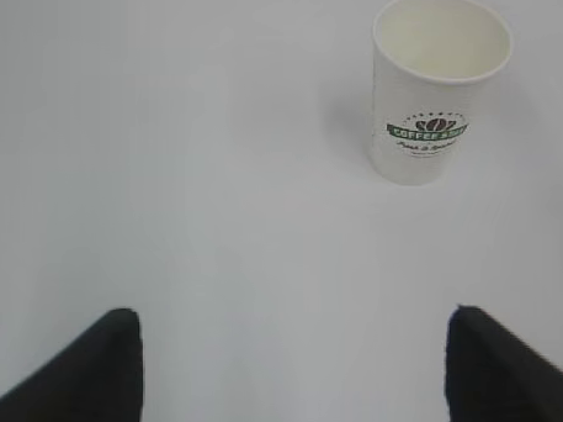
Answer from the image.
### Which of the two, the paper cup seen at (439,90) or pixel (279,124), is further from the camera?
Pixel (279,124)

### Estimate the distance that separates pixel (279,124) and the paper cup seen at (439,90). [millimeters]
156mm

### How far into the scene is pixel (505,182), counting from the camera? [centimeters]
45.3cm

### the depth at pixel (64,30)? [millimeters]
545mm

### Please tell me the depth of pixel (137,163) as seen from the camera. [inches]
17.9in

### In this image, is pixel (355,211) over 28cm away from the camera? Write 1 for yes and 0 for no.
1

